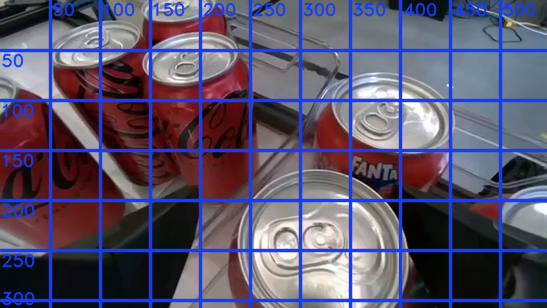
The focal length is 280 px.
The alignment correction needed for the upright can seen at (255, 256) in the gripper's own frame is 1.6 centimeters left and 0.9 centimeters down.
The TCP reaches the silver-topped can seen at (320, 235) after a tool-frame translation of 0.7 centimeters right, 0.7 centimeters down and 1.4 centimeters back.
